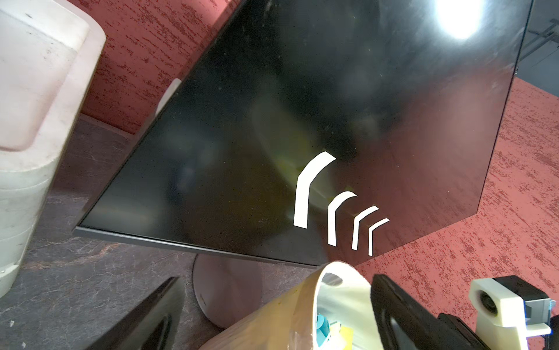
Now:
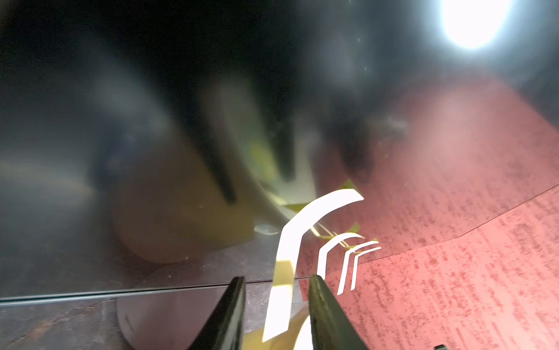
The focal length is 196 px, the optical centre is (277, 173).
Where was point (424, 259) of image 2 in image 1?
[460, 247]
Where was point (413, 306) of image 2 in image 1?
[457, 296]
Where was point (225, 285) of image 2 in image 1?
[270, 259]
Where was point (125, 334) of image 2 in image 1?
[201, 307]
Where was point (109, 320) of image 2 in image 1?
[189, 297]
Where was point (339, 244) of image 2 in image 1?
[343, 205]
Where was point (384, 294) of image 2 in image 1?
[424, 287]
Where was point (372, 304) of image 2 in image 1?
hidden
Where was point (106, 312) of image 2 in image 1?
[187, 291]
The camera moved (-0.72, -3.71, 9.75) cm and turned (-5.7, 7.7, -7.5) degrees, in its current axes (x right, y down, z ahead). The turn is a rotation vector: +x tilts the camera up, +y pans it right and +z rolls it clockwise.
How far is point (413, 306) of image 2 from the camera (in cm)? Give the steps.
In image 1: (457, 296)
Lens distortion: small, but non-square pixels can throw off triangulation
Depth by eye ≈ 64.4 cm
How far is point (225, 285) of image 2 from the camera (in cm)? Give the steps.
In image 1: (270, 259)
Lens distortion: small, but non-square pixels can throw off triangulation
Depth by eye ≈ 26.5 cm
